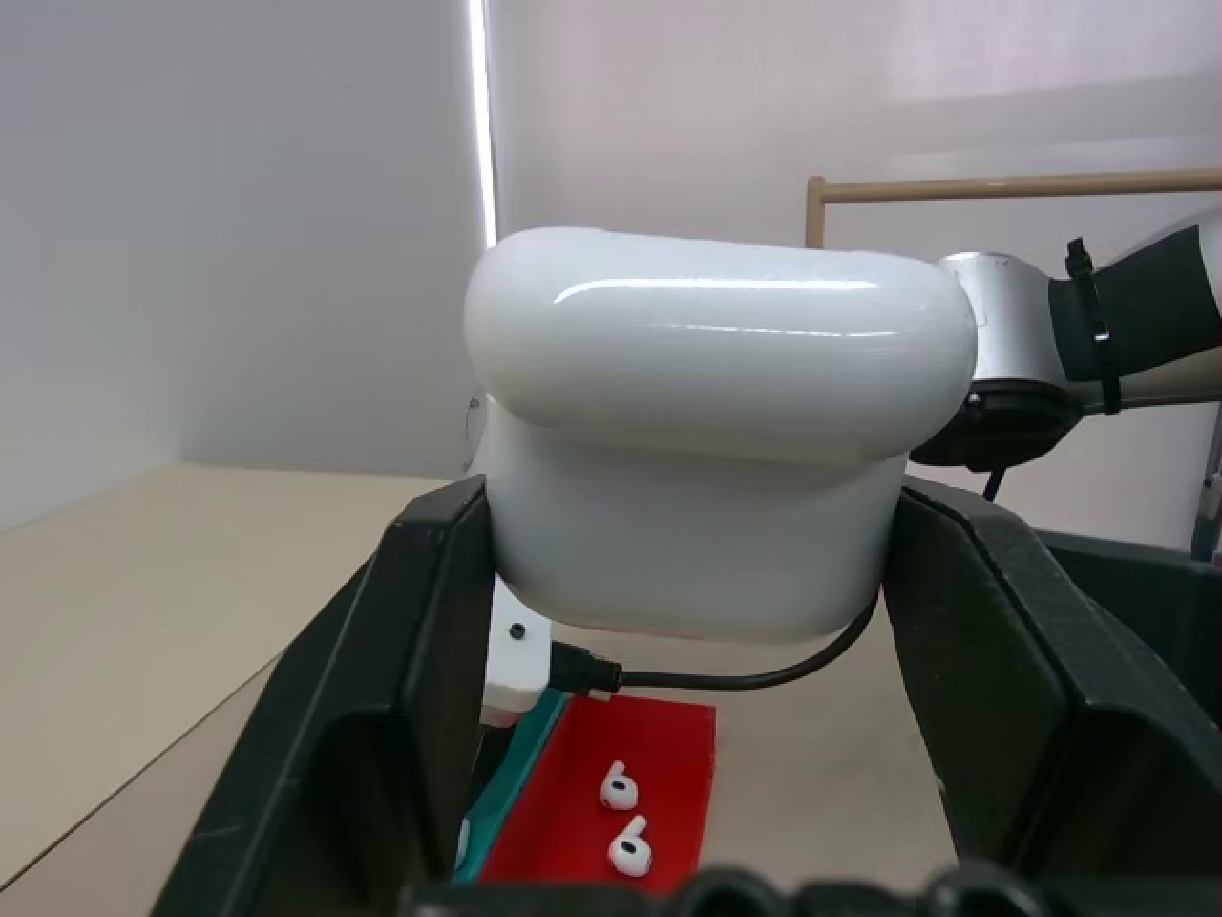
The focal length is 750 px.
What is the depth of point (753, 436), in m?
0.08
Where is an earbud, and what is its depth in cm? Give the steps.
Pixel: (617, 793)
Opposite edges: (619, 761), (619, 809)
Size in the image = 809 - 761 = 48 px
Actual size ≈ 2.2 cm
Distance = focal length * actual size / size in the image = 750 * 2.2 / 48 = 34.4 cm
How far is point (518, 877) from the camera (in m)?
0.29
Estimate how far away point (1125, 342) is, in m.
0.26
